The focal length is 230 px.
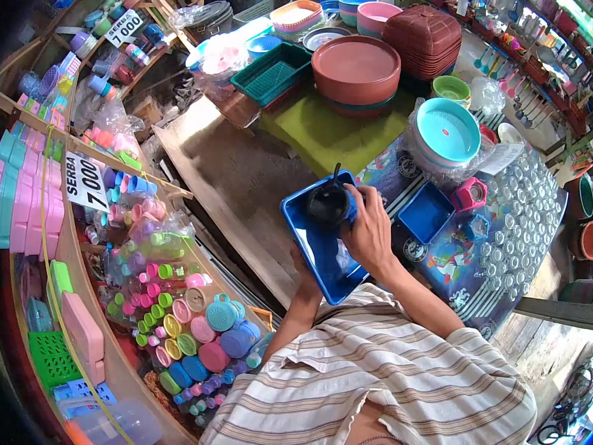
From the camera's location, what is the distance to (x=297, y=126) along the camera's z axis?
3.513 feet

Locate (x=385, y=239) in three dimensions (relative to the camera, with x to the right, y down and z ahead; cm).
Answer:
(15.5, 3.1, 38.1)

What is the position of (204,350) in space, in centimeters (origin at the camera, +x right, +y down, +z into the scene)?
(-33.9, 45.7, 67.8)

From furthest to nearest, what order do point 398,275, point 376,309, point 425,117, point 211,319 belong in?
point 425,117 > point 211,319 > point 376,309 > point 398,275

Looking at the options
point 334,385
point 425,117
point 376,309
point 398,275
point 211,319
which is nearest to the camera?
point 334,385

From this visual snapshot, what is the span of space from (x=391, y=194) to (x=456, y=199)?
299 millimetres

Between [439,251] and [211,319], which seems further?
[439,251]

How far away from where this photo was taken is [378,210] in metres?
0.379

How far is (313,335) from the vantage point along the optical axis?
409 millimetres

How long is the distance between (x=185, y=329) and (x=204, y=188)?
1.078m

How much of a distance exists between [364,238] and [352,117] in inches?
33.66

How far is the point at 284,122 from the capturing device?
3.592ft

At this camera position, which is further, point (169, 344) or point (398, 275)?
point (169, 344)

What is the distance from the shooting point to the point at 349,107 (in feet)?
3.386

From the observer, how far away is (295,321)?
1.458ft

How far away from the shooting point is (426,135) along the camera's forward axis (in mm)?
764

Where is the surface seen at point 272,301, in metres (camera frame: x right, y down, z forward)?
(-0.148, 0.463, 1.283)

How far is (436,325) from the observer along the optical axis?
32.9 cm

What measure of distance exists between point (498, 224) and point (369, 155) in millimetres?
742

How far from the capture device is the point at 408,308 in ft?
1.173

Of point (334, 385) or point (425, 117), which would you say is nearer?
point (334, 385)

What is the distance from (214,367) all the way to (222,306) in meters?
0.245

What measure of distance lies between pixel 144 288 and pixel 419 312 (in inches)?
37.85
